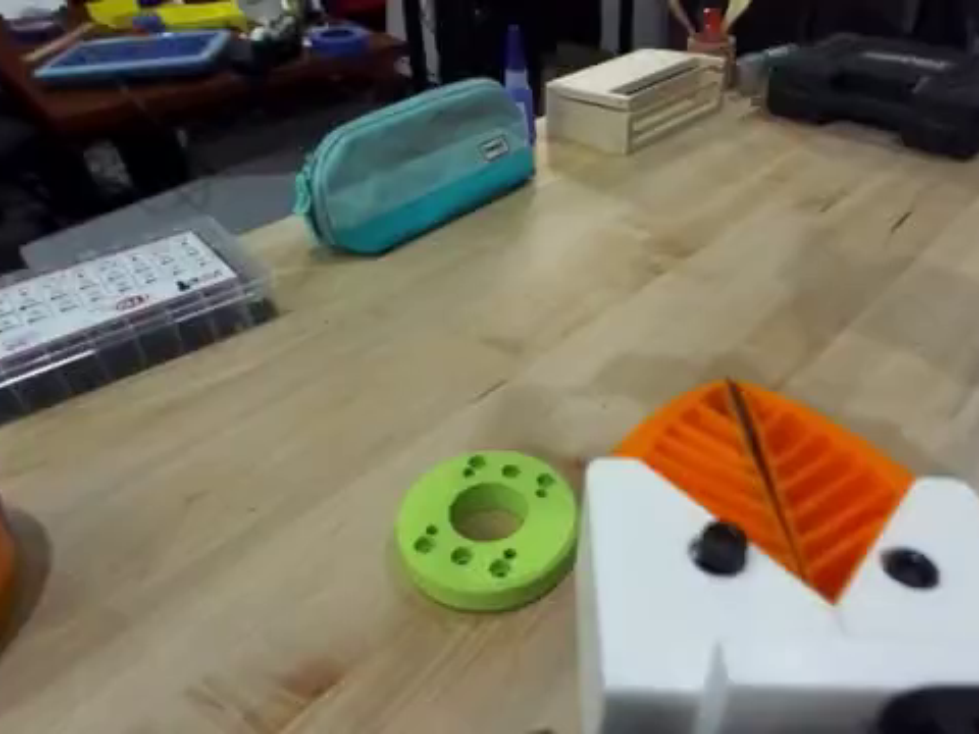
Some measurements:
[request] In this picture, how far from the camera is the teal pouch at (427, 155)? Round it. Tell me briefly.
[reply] Relative to the camera, the teal pouch at (427, 155) sits at a depth of 63 centimeters.
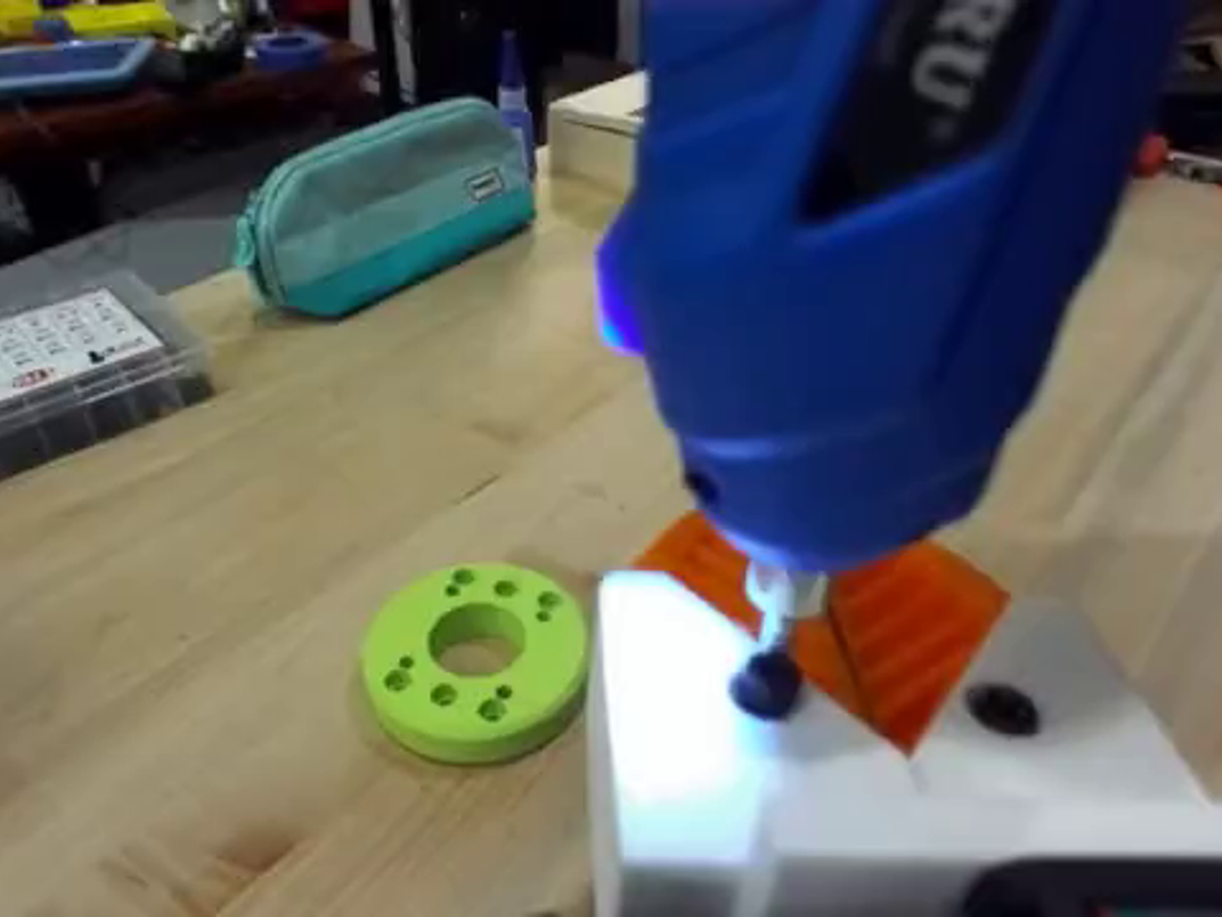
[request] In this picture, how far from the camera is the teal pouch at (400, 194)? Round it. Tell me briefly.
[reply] Relative to the camera, the teal pouch at (400, 194) sits at a depth of 63 centimeters.
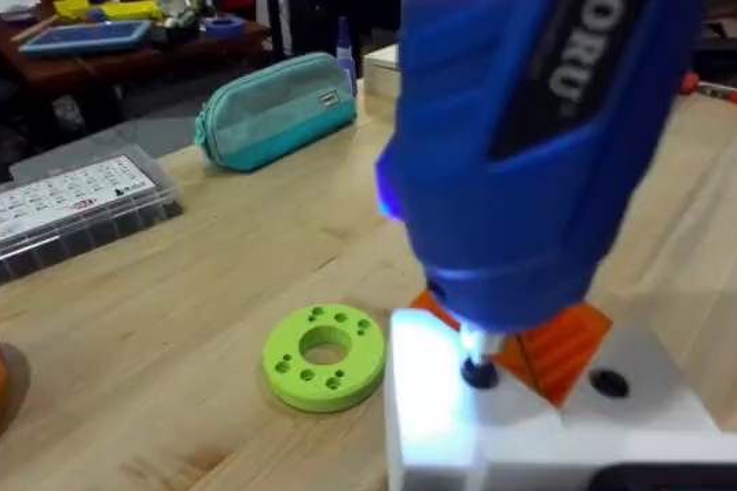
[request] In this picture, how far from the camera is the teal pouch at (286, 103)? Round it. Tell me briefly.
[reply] Relative to the camera, the teal pouch at (286, 103) sits at a depth of 64 centimeters.
